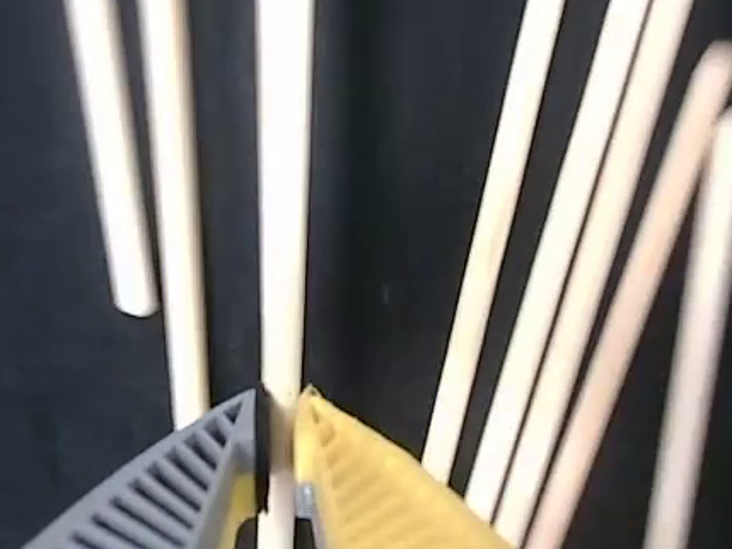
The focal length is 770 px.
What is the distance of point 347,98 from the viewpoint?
13.8 centimetres

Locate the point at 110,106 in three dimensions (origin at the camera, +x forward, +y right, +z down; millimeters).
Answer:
(137, -46, -30)

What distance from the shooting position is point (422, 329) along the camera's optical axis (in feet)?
0.48

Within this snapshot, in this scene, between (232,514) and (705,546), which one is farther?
(705,546)

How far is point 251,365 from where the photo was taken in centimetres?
14.9

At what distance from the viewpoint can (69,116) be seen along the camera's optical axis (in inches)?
5.43

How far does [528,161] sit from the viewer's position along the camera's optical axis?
14.2 centimetres

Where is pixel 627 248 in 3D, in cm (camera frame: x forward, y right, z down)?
(14.5, 4.7, -0.5)

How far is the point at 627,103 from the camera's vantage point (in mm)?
139

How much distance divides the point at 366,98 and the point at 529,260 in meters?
0.04

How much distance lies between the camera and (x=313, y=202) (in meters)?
0.14

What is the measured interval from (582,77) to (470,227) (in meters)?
0.03

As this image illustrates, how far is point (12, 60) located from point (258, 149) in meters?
0.05

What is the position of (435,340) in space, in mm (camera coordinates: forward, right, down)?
(148, 13, 12)

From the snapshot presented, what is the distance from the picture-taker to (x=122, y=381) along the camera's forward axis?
0.15m

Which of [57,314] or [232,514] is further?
[57,314]

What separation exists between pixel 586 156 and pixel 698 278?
0.03 metres

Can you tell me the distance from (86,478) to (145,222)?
2.13 inches

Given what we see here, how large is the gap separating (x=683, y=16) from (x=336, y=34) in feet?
0.19

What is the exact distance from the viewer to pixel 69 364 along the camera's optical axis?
0.15m
